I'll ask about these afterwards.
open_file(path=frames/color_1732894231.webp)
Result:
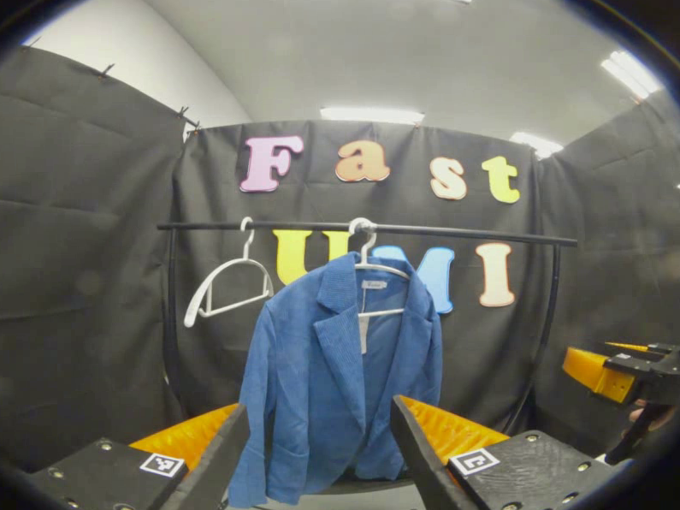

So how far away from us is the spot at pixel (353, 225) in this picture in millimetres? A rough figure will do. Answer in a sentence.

The distance between the lens and the spot at pixel (353, 225) is 539 mm.

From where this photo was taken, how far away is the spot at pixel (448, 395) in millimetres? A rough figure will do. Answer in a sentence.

The distance from the camera to the spot at pixel (448, 395) is 1018 mm.

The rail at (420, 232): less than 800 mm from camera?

yes

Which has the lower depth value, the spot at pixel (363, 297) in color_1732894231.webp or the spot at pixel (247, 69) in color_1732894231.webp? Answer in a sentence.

Comparing the spot at pixel (363, 297) in color_1732894231.webp and the spot at pixel (247, 69) in color_1732894231.webp, the smaller distance from the camera belongs to the spot at pixel (363, 297) in color_1732894231.webp.

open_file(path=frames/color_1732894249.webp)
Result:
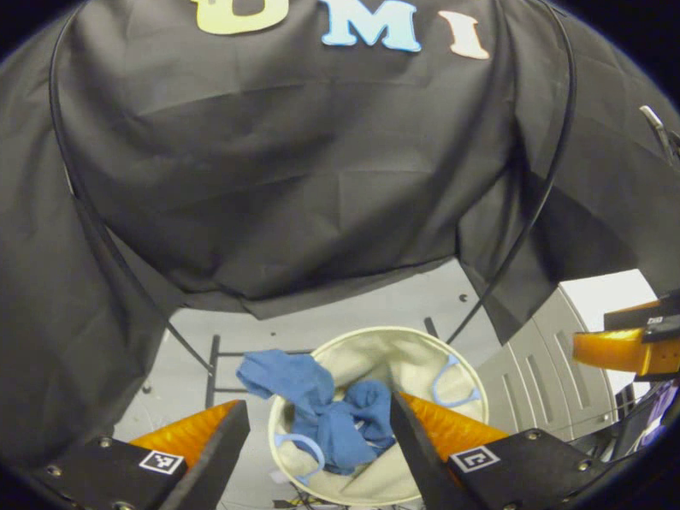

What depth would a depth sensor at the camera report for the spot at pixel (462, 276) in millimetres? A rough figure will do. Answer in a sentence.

The spot at pixel (462, 276) sits 1213 mm from the camera.

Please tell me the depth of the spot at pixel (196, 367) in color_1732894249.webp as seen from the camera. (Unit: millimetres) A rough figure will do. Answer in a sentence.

The spot at pixel (196, 367) in color_1732894249.webp appears at a camera distance of 955 mm.

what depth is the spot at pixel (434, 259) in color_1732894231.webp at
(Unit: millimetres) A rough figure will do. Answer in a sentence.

The photo places the spot at pixel (434, 259) in color_1732894231.webp at a depth of 1217 mm.

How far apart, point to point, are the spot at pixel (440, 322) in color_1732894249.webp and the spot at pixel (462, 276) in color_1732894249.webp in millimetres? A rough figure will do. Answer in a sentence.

As the crow flies, the spot at pixel (440, 322) in color_1732894249.webp to the spot at pixel (462, 276) in color_1732894249.webp is 307 mm.

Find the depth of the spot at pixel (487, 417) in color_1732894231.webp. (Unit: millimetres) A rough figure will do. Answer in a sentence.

The camera's distance to the spot at pixel (487, 417) in color_1732894231.webp comes out to 1006 mm.

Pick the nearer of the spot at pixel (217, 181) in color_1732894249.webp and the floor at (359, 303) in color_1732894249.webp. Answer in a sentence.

Comparing how far the spot at pixel (217, 181) in color_1732894249.webp and the floor at (359, 303) in color_1732894249.webp are from the camera, the nearer is the spot at pixel (217, 181) in color_1732894249.webp.

